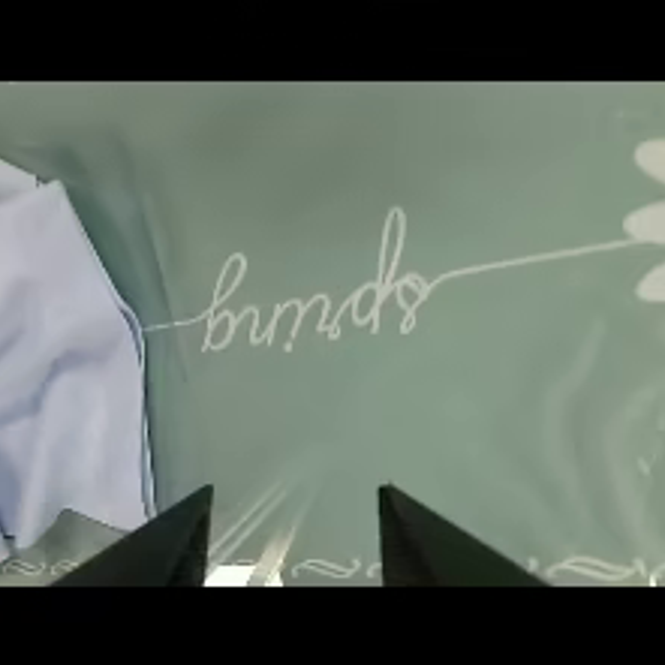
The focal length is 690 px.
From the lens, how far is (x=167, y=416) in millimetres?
313

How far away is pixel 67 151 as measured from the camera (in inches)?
11.72

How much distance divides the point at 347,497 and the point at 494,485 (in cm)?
6.2

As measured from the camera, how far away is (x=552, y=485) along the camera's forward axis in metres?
0.258

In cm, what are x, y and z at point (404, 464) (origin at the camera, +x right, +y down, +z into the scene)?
(2.9, 5.3, 27.7)

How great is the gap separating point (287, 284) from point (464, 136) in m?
0.086

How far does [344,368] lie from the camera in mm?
277

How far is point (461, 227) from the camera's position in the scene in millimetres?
251

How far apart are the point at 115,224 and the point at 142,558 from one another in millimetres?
193

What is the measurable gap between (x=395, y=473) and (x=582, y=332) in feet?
0.295

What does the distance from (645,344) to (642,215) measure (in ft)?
0.140

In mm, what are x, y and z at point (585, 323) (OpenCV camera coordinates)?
(87, -3, 245)

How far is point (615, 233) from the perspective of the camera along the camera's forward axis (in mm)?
235

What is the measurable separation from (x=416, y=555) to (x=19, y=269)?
0.233 m

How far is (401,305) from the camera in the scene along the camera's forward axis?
0.264m

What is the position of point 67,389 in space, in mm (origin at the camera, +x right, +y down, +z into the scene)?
(-127, 27, 322)

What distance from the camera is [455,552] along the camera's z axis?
146 mm

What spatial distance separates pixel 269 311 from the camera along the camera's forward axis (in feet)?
0.928
